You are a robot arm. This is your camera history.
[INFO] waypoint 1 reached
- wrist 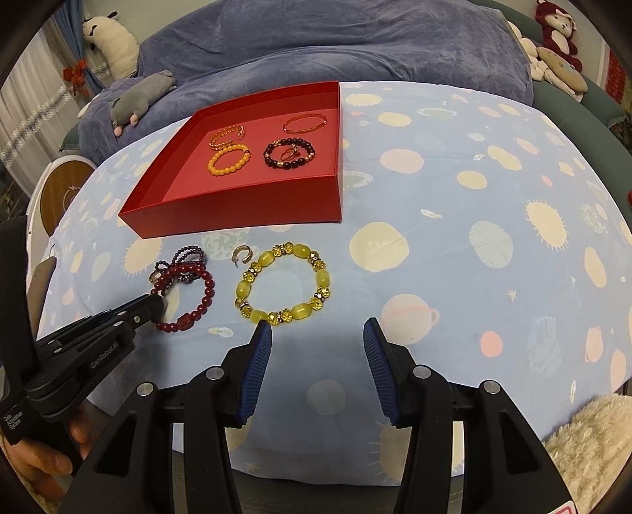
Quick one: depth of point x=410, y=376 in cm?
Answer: 7.4
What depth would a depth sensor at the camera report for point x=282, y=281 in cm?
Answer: 18.5
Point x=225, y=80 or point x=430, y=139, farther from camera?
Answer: point x=225, y=80
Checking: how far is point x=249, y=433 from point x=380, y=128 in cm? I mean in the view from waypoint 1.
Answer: 34.9
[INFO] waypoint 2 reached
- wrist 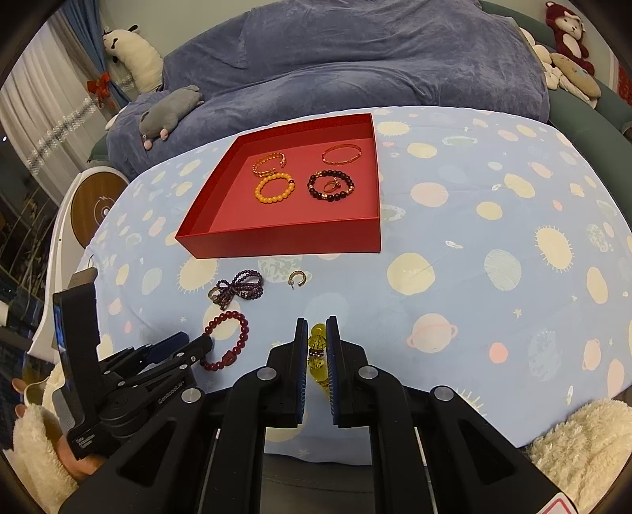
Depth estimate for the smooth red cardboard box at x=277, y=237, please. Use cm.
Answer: 24.2
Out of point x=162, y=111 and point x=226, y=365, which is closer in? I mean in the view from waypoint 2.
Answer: point x=226, y=365
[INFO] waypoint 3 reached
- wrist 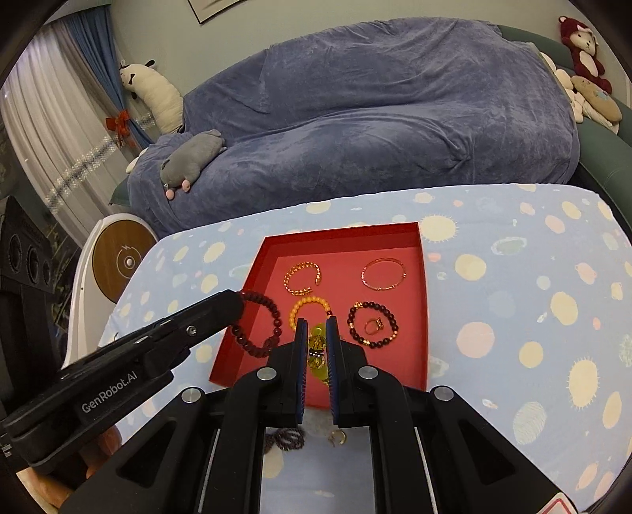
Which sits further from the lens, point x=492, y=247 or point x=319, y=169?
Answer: point x=319, y=169
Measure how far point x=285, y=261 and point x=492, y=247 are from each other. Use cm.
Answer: 33.4
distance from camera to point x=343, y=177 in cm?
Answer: 83.9
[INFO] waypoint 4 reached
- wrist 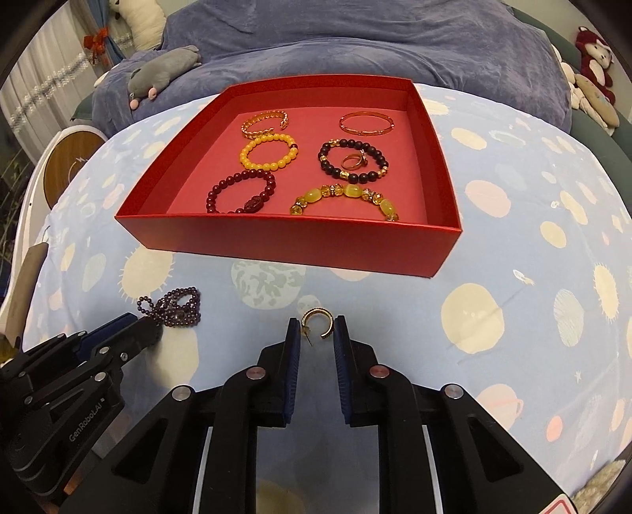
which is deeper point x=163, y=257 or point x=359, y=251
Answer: point x=163, y=257
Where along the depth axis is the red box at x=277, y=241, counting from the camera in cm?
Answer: 13.9
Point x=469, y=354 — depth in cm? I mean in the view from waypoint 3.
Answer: 22.2
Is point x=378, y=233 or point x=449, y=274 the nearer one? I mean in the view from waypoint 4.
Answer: point x=378, y=233
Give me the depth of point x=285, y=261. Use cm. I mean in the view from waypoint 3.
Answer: 41.1
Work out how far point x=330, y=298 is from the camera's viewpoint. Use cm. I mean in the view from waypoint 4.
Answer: 14.6
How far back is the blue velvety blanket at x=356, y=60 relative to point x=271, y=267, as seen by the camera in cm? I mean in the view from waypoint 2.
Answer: 60.2
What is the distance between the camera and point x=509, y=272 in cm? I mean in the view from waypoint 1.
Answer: 15.3
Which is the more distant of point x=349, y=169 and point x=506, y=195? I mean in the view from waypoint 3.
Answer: point x=349, y=169
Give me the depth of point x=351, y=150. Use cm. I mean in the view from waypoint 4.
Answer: 21.8
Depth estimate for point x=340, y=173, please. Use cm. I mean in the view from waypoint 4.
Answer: 19.2
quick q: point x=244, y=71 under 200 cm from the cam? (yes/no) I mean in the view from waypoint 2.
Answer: yes
